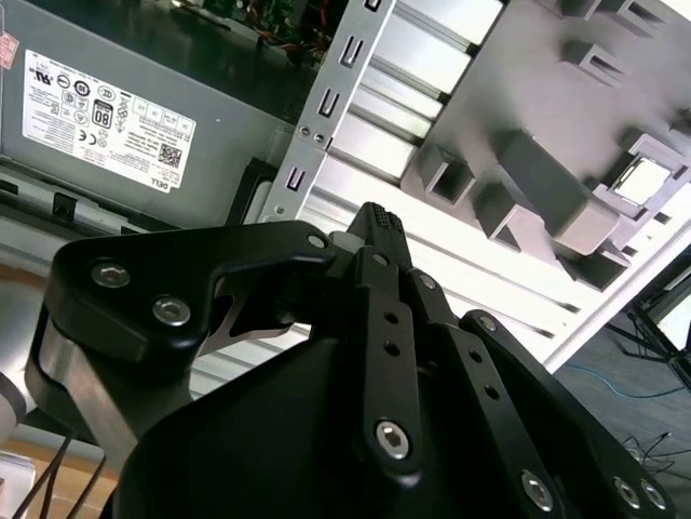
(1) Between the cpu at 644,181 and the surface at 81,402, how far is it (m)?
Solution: about 0.411m
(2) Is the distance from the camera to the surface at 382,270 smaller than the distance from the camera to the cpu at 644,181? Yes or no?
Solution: yes
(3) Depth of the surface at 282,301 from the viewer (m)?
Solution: about 0.112m
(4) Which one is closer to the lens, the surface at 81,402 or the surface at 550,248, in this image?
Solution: the surface at 81,402
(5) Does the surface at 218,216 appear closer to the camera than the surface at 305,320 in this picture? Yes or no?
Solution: no
